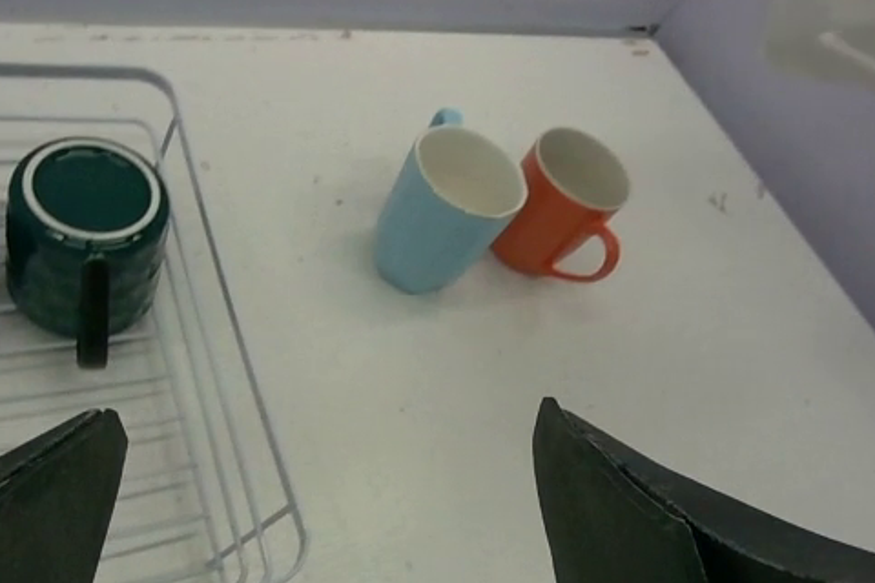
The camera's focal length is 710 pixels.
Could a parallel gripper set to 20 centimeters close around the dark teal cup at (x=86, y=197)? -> Yes.
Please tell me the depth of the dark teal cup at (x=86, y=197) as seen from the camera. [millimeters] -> 368 millimeters.
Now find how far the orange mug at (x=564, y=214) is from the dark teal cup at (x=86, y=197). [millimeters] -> 332 millimeters.
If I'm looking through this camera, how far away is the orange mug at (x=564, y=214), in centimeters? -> 52.3 centimeters.
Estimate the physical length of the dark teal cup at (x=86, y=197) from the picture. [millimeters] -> 124 millimeters.
